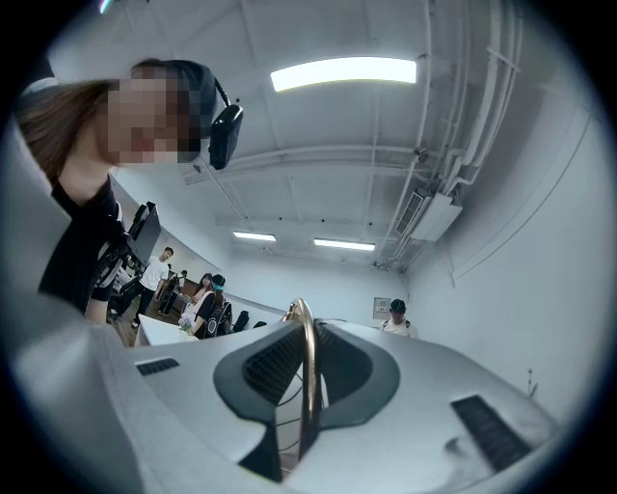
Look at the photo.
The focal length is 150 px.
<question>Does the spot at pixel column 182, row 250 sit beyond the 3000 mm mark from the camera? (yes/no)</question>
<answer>yes</answer>
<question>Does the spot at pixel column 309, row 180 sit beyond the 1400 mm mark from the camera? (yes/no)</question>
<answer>yes</answer>
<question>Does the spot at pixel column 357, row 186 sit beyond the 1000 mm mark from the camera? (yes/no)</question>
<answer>yes</answer>
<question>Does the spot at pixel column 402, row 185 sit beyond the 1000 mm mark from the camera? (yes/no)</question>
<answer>yes</answer>
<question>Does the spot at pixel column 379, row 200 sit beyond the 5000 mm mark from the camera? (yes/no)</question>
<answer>no</answer>
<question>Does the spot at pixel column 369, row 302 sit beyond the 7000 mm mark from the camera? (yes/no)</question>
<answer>no</answer>
